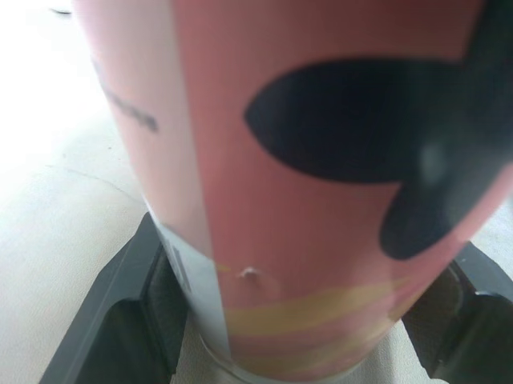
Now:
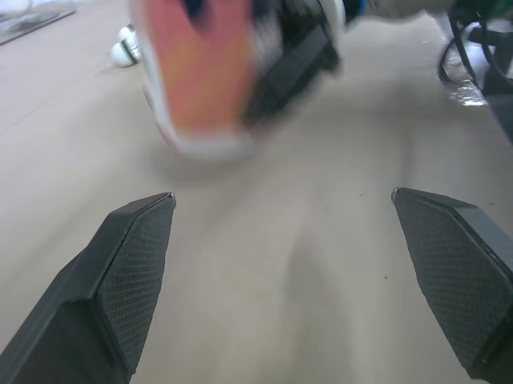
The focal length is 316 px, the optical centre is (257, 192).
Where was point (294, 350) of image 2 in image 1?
out of view
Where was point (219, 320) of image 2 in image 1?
out of view
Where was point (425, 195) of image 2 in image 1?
on the gripper
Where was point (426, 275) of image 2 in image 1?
on the gripper
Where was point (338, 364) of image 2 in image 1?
out of view
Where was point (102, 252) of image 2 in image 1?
on the gripper
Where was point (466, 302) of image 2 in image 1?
on the gripper
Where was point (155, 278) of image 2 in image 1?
on the gripper
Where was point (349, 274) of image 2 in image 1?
out of view
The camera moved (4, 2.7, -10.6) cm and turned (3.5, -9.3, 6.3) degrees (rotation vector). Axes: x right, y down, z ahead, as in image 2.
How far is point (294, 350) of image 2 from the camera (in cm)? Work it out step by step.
Same point in image 1: out of view, so can't triangulate
Depth ≈ 12.3 cm
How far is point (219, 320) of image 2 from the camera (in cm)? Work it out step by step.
Same point in image 1: out of view, so can't triangulate
Depth ≈ 13.4 cm
